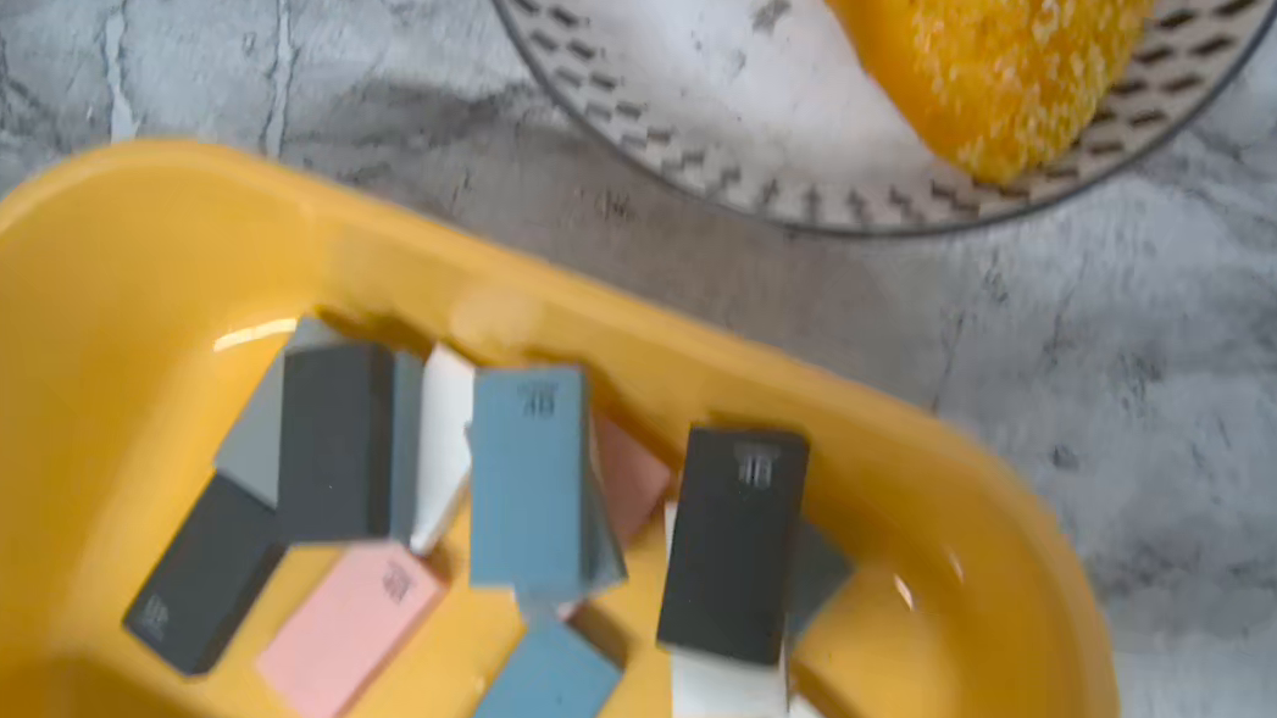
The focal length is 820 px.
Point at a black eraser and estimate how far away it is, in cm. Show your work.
Position in the image: (205, 584)
Endpoints: (165, 550), (251, 603)
Apparent size = √((251 − 165)² + (603 − 550)²) = 101 px
Physical size ≈ 2.7 cm
Distance = focal length × physical size / apparent size = 820 × 2.7 / 101 = 21.9 cm
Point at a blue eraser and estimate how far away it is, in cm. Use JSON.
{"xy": [554, 685], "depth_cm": 19.8}
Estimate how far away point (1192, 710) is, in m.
0.198
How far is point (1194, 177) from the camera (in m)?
0.220
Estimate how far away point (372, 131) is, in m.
0.247
